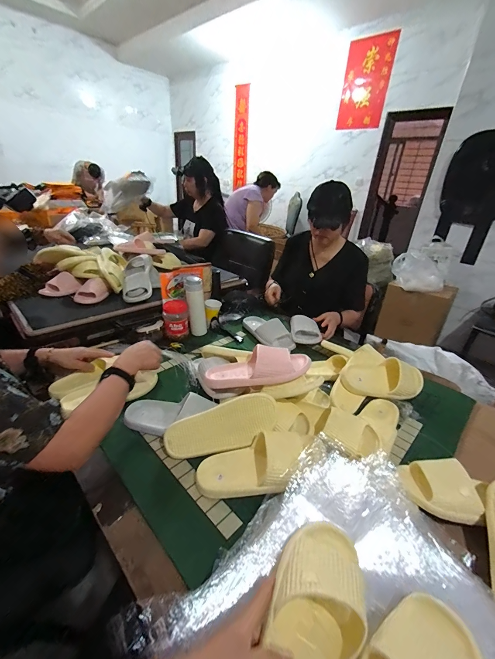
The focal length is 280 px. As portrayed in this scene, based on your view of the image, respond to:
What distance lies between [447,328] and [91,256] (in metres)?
2.34

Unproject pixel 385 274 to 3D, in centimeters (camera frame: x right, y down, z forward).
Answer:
(104.0, -41.7, 215.0)

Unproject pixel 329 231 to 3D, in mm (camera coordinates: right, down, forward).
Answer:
(360, -429, 1247)

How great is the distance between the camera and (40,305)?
1016mm

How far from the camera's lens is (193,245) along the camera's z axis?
73.87 inches

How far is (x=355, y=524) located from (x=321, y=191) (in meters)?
1.10

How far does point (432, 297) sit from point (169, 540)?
81.77 inches

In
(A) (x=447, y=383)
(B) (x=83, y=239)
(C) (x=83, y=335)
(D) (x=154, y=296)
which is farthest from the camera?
(B) (x=83, y=239)

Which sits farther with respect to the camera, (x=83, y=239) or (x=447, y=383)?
(x=83, y=239)

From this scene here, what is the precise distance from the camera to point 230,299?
4.154 ft

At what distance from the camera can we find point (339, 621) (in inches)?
14.05

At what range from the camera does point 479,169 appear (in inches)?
65.98

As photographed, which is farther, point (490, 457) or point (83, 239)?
point (83, 239)

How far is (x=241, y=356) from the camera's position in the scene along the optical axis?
0.77 m

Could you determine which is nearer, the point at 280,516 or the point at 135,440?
the point at 280,516

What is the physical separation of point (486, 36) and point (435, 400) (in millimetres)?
2124

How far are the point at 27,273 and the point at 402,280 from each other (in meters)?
2.15

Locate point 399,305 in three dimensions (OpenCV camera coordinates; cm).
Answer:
(109.3, -17.5, 205.2)

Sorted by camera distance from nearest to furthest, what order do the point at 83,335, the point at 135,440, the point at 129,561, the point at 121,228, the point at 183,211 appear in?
the point at 129,561 → the point at 135,440 → the point at 83,335 → the point at 183,211 → the point at 121,228

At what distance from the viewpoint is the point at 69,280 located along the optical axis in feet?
3.63

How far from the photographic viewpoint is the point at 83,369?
2.690 feet

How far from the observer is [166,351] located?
94.9 cm

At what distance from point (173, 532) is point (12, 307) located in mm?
930
